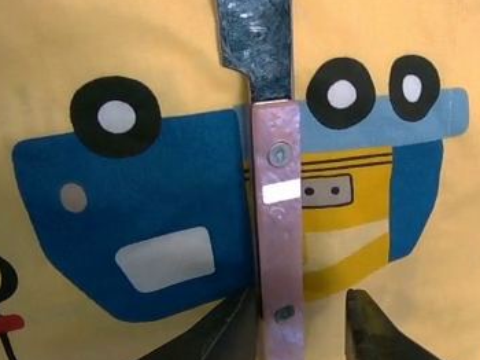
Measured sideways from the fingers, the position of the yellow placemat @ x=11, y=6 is 4.9 cm to the left.
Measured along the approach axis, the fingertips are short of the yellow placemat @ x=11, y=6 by 0.9 cm.
